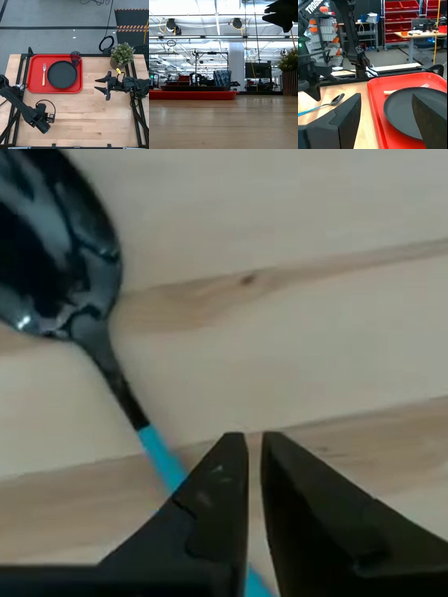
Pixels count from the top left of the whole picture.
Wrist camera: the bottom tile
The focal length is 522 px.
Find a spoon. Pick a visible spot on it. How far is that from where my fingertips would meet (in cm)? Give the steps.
Where the fingertips would meet: pixel (249, 459), depth ≈ 11.0 cm
Spoon: pixel (31, 257), depth ≈ 14.1 cm
Ahead = object depth - fingertip depth = 14.1 - 11.0 = 3.1 cm
Right of the fingertips ≈ -5.6 cm
Down from the fingertips ≈ -4.9 cm
Distance = sqrt(ahead^2 + right^2 + down^2) = sqrt(3.1^2 + (-5.6)^2 + (-4.9)^2) = 8.1 cm
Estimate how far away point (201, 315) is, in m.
0.157
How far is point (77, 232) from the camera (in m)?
0.140
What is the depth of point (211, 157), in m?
0.148
